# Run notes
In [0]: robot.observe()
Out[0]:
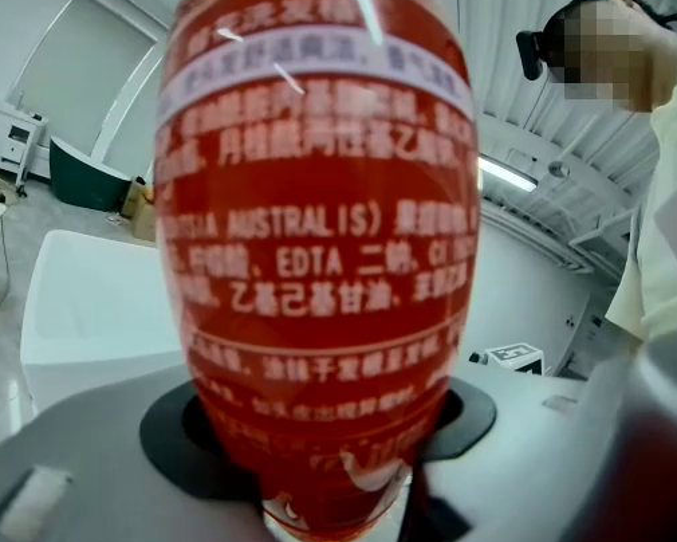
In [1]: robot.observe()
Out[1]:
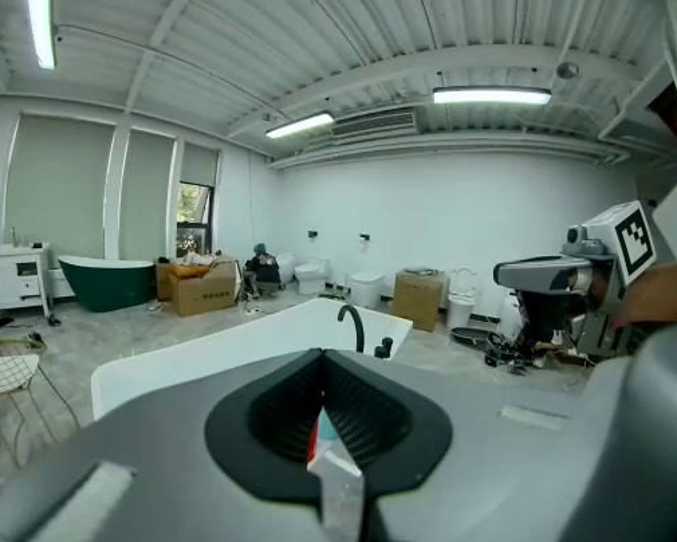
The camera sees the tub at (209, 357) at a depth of 68.0 cm.
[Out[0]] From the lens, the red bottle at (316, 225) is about 6.0 cm away.
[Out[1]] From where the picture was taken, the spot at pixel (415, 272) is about 262.6 cm away.
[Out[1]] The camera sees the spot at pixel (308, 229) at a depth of 382.5 cm.
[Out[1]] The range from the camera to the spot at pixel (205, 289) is 204.6 cm.
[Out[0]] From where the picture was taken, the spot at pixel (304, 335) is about 7.1 cm away.
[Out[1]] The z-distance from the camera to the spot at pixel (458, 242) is 271.1 cm.
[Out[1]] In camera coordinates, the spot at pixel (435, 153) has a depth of 264.8 cm.
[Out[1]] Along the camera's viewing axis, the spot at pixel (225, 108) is 207.1 cm out.
